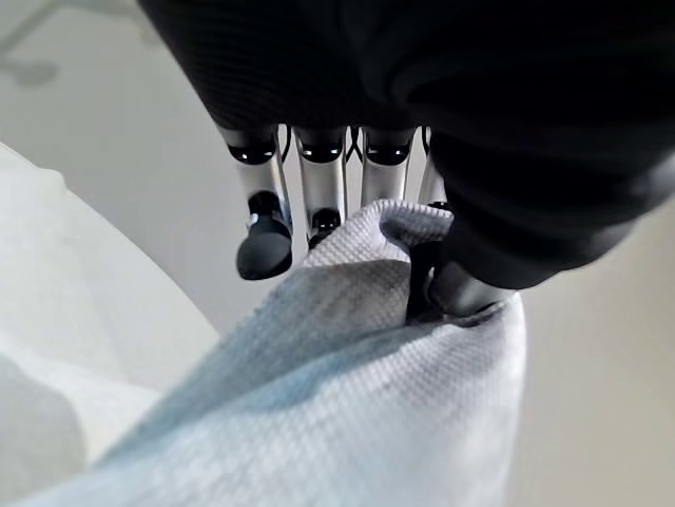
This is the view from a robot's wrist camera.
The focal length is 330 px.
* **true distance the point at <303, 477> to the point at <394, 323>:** 4.1 cm
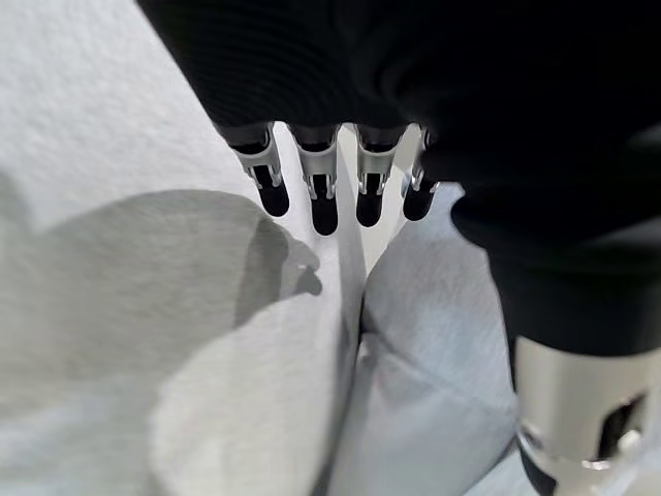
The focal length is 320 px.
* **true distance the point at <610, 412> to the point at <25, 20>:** 21.2 cm
